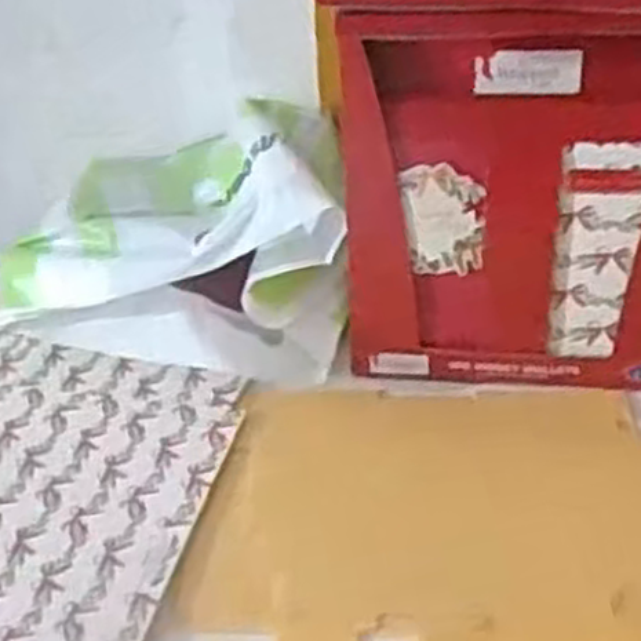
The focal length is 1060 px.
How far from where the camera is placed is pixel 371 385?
690 millimetres

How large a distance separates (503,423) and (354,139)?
193 mm

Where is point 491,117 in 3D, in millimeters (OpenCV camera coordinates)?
(94, -112, 592)

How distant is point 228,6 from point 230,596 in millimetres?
505

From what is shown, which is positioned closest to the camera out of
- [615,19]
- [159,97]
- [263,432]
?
[615,19]

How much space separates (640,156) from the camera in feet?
1.915

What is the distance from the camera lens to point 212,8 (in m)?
0.862

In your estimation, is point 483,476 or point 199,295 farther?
point 199,295

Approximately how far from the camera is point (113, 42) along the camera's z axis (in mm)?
907

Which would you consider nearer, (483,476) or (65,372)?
(483,476)

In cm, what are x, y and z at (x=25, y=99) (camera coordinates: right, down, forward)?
(-26.8, -20.0, 95.3)

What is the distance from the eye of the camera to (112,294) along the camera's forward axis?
647 millimetres

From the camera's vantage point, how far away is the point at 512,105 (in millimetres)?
590

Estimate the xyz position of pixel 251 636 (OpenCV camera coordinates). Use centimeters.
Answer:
(-3.4, 15.4, 52.0)

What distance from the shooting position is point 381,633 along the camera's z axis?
51.6 cm

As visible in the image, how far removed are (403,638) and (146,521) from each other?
6.15 inches

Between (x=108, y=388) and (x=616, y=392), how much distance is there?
1.058ft

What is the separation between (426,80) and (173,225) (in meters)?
0.227

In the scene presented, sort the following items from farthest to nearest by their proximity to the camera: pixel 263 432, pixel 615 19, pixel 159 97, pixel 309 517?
pixel 159 97
pixel 263 432
pixel 309 517
pixel 615 19

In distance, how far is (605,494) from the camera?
0.589 meters

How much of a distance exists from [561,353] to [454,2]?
243 millimetres

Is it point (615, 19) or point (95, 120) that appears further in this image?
point (95, 120)

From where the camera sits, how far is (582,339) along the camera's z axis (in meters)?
0.658
